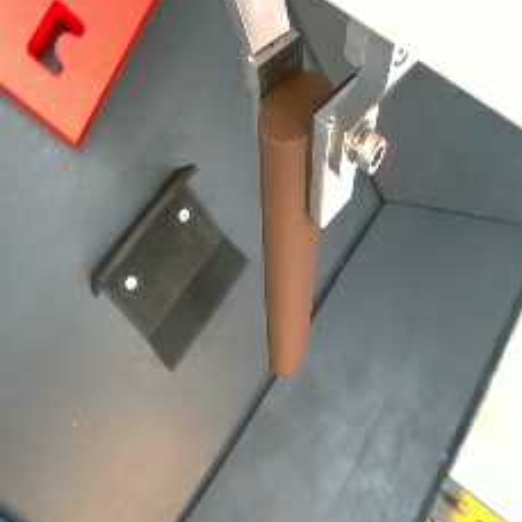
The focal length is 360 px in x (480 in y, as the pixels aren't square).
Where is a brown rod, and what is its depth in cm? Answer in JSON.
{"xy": [290, 238], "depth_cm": 15.6}
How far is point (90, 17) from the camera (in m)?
0.297
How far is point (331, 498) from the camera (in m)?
0.408
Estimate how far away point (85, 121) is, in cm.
30.1
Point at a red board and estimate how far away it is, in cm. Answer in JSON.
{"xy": [69, 21], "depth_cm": 30.9}
